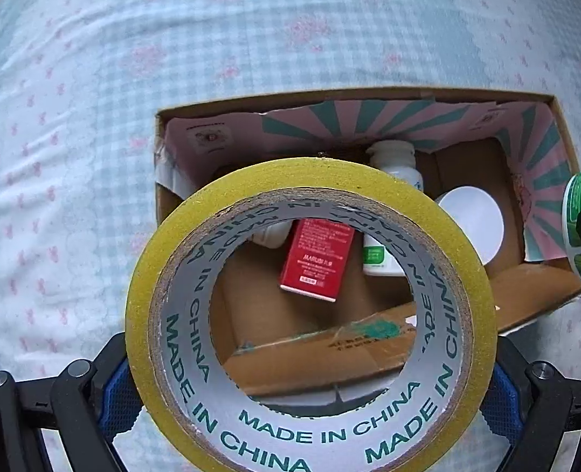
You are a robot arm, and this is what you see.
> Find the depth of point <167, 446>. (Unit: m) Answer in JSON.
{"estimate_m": 0.251}
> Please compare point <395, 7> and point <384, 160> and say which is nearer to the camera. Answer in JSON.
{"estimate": "point <384, 160>"}
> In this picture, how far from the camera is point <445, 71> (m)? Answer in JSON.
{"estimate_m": 0.290}
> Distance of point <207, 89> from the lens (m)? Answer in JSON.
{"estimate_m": 0.281}
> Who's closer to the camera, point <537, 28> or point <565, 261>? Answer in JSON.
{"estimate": "point <565, 261>"}
